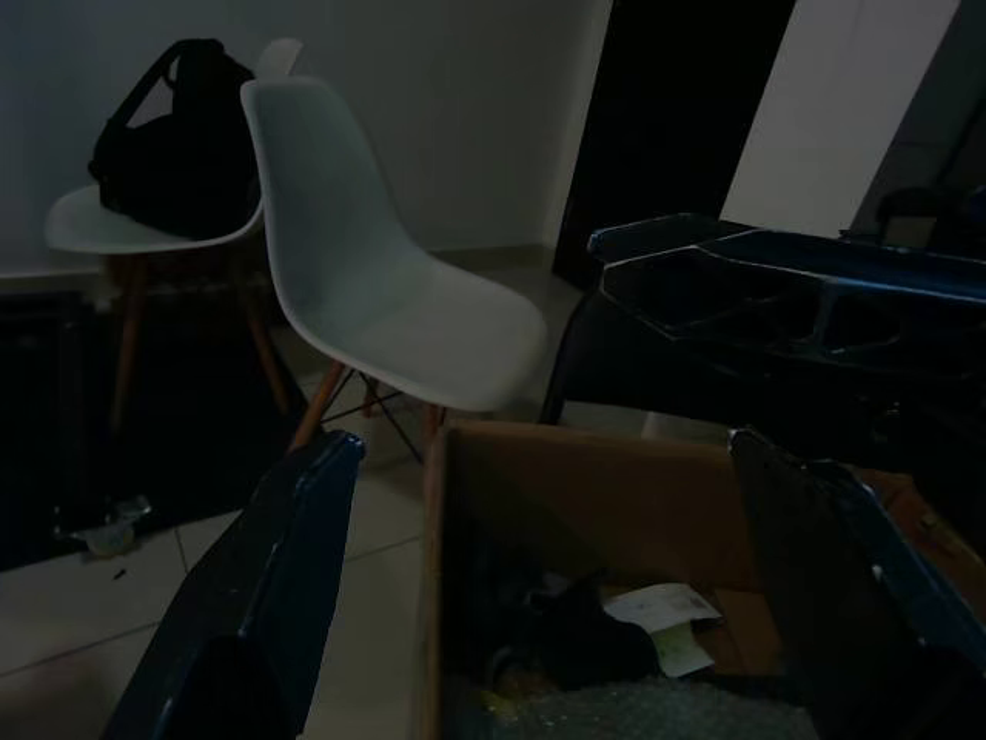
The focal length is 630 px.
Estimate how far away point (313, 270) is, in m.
1.001
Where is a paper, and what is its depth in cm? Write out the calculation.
Position in the image: (655, 608)
Edge pixels: (656, 586), (666, 628)
Span in the image = sqrt((666 - 656)^2 + (628 - 586)^2) = 43 px
True span: about 4.4 cm
Depth = focal length * true span / span in the image = 630 * 4.4 / 43 = 64.5 cm
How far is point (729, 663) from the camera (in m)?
0.596
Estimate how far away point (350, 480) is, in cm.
9.9
